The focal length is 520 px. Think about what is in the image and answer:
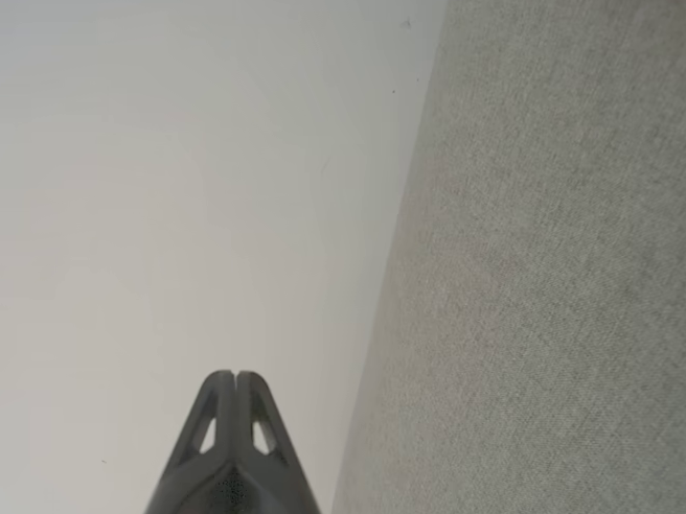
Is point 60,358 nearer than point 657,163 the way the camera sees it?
No

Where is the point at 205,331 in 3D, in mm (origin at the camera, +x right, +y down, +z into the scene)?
(-152, 84, 564)

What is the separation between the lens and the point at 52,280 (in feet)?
1.663

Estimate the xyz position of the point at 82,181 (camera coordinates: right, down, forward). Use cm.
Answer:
(-25.4, -7.7, 47.9)

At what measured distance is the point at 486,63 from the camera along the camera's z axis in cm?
27.3

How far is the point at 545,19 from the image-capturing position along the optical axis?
0.748ft

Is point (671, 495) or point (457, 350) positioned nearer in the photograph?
point (671, 495)

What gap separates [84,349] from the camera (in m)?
0.544

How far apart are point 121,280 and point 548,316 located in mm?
435

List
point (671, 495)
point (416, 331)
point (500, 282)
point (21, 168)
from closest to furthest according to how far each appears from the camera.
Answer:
point (671, 495) → point (500, 282) → point (416, 331) → point (21, 168)

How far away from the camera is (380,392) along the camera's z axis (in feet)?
1.276

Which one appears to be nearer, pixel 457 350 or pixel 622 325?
pixel 622 325

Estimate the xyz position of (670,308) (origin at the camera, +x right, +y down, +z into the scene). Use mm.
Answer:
(90, 15, 165)

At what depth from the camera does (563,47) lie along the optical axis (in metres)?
0.216

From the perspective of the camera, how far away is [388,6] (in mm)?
542

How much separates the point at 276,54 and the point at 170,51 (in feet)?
0.330

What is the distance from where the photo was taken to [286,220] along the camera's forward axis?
1.788ft

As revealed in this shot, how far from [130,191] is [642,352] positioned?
44.6 cm

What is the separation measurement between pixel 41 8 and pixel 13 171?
151 mm

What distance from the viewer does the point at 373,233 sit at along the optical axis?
0.595 m

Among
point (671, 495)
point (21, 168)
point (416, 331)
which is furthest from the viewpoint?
point (21, 168)

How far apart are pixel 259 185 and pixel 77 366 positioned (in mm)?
297

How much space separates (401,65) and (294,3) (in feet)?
0.416
